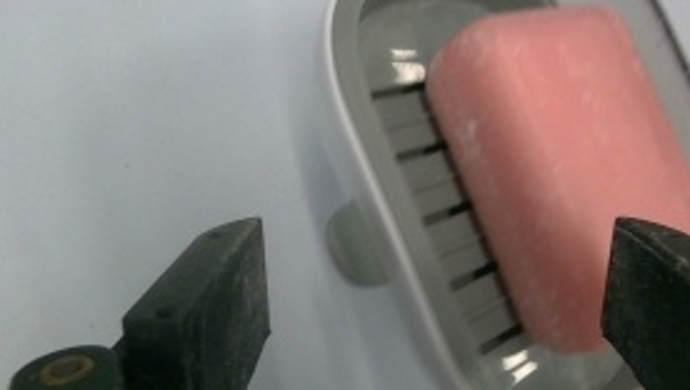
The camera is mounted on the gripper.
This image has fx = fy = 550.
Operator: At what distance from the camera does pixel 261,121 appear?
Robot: Roughly 18.3 centimetres
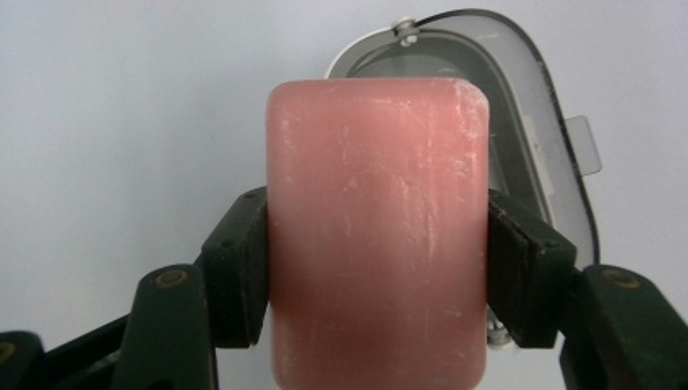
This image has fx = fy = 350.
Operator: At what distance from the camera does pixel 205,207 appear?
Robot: Roughly 18.1 centimetres
